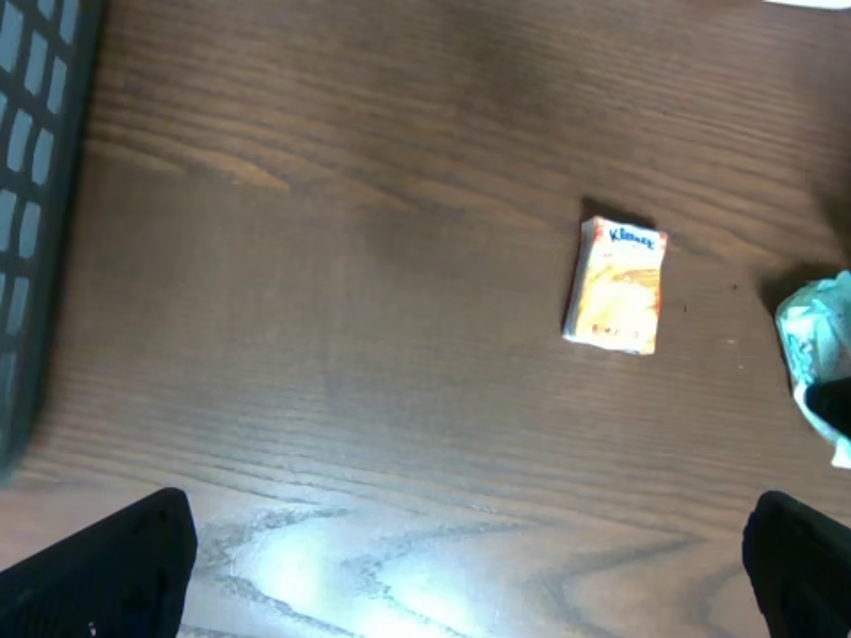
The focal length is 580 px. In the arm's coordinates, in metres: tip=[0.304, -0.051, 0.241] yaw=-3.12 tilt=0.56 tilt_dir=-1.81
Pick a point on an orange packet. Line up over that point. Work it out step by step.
Orange packet: pixel (619, 286)
Spot straight below the gripper: (399, 411)
Error right in the picture ≈ 0.124 m
Error up in the picture ≈ 0.073 m
Picture right, in the arm's axes = (cos(yaw), sin(yaw)) = (cos(-3.12), sin(-3.12)) = (-1.000, -0.022)
Picture up, in the arm's axes = (-sin(yaw), cos(yaw)) = (0.022, -1.000)
Move = error right × picture right + error up × picture up = 0.124 × (-1.000, -0.022) + 0.073 × (0.022, -1.000) = (-0.122, -0.076) m
Target = tip + move = (0.304, -0.051) + (-0.122, -0.076) = (0.182, -0.127) m
Distance to move = √((-0.122)² + (-0.076)²) = 0.144 m
Lined up before the move (within 0.02 m)? 0.144 ≥ 0.02, so no
